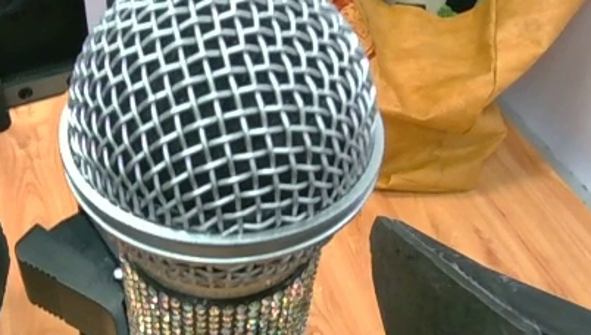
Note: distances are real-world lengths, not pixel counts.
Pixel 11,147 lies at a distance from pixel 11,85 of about 42.5 cm.
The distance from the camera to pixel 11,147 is 61.0 cm.
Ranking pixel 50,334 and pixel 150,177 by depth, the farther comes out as pixel 50,334.
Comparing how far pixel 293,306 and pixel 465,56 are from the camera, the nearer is pixel 293,306.
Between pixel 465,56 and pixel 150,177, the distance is 59.7 cm.
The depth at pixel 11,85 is 22.7 cm.
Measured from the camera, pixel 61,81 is 23.9 cm away.
